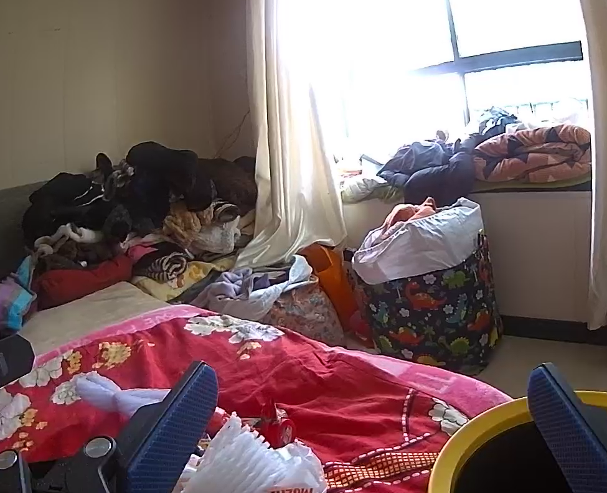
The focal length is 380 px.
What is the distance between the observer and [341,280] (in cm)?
183.5

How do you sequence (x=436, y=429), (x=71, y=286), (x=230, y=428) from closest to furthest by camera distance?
(x=230, y=428) < (x=436, y=429) < (x=71, y=286)

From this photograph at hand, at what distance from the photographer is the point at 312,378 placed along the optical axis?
1.521 feet

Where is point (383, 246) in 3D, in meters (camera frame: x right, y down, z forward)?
(0.270, 0.001, 1.277)

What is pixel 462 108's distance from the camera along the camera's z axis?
2.07 metres

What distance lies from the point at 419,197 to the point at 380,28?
62.08 inches

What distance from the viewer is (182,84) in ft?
8.58

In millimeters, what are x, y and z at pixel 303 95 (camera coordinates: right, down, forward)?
(-22, -798, 1918)

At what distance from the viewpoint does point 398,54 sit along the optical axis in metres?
2.32

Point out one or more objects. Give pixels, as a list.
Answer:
- foam net (237, 464)
- window (464, 19)

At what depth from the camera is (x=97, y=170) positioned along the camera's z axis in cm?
212.2

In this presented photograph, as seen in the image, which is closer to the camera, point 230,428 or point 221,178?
point 230,428

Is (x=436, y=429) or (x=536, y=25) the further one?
(x=536, y=25)

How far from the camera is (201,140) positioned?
2721mm

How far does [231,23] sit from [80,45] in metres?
1.15

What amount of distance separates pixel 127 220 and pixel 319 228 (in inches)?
38.26

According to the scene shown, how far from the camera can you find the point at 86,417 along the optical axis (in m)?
0.42

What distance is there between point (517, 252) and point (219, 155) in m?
2.11
